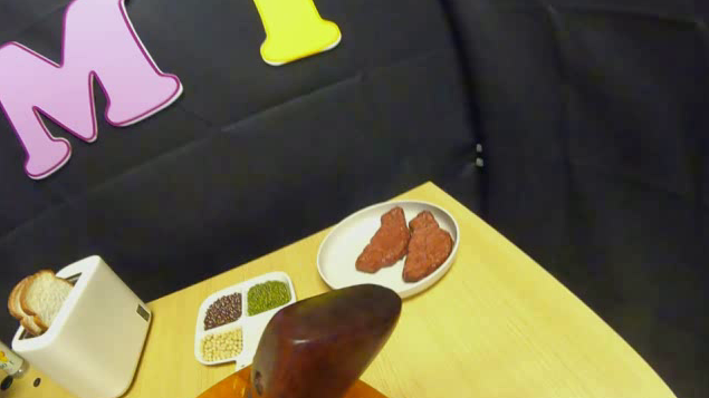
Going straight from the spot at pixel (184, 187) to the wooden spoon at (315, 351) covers six hundred thirty-two millimetres.
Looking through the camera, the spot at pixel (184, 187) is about six hundred seventeen millimetres away.
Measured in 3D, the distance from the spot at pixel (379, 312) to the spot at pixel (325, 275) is four hundred seventeen millimetres.
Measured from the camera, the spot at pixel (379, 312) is seventy-eight millimetres away.
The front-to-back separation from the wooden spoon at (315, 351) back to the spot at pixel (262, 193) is six hundred twenty-three millimetres.
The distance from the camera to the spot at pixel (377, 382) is three hundred thirty-three millimetres.
